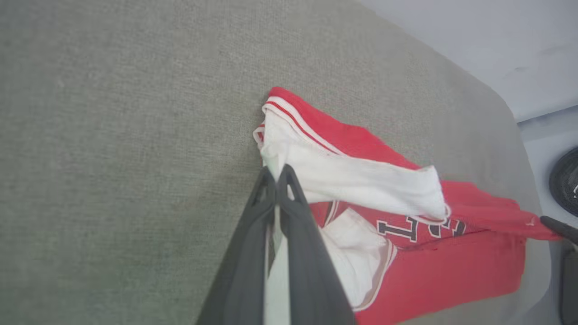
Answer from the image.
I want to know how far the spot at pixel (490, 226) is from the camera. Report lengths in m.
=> 0.304m, roughly.
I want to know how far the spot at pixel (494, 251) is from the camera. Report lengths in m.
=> 0.319m or so.
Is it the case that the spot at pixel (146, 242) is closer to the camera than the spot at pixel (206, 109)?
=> Yes
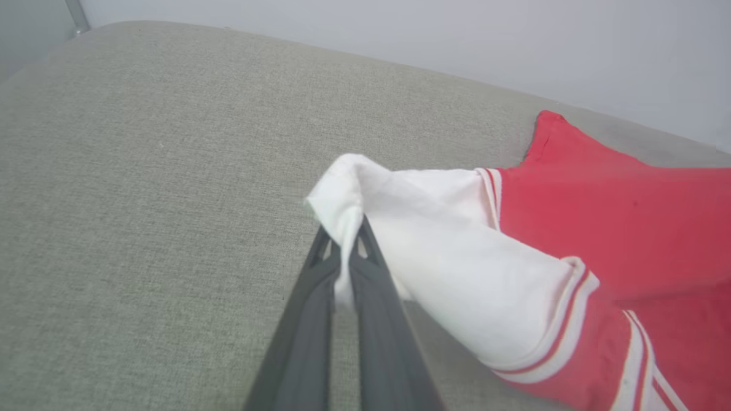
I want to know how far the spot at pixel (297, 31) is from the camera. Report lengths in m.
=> 0.542m, roughly.
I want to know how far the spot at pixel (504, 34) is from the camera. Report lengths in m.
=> 0.534m or so.
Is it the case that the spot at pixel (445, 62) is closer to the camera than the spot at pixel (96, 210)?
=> No
